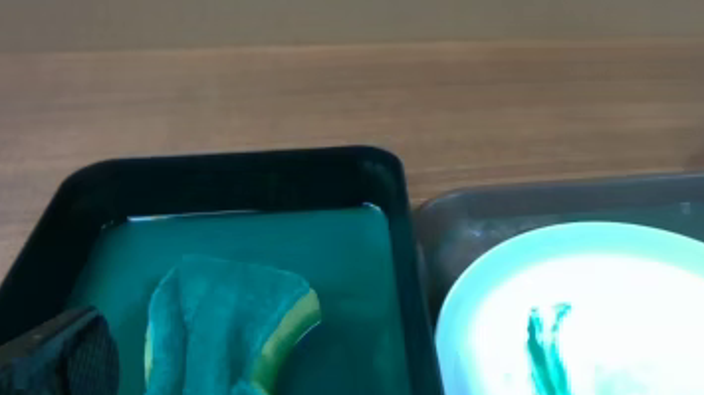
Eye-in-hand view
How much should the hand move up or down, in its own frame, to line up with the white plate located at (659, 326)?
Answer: 6 in down
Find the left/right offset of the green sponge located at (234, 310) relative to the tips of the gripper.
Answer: 3 in left
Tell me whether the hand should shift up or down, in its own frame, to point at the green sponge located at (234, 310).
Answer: down
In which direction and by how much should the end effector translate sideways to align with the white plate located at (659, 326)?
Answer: 4 in right
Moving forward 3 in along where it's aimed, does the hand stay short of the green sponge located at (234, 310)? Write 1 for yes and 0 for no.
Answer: 1
